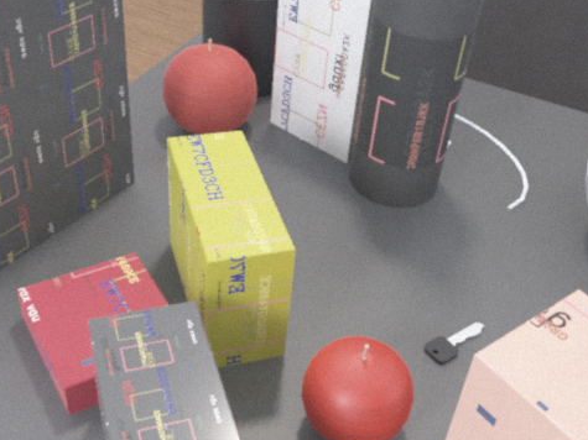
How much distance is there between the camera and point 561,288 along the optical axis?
58.5cm

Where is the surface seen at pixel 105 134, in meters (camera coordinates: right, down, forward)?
(-0.139, -0.064, 0.587)

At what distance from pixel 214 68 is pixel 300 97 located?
0.263ft

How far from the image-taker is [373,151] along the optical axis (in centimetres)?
62.2

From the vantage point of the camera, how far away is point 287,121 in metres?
0.713

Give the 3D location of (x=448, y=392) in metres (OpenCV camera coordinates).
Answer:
(0.099, 0.110, 0.501)

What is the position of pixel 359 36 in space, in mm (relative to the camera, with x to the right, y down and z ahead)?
(51, -143, 615)

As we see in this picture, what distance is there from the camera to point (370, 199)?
64.9 centimetres

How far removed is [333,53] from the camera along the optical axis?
641 millimetres

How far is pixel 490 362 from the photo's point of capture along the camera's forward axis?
294 mm

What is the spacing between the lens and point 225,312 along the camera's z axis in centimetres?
47.1

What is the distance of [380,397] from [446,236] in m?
0.223

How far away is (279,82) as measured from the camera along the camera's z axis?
0.698m

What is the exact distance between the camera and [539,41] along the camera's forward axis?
3.417 feet
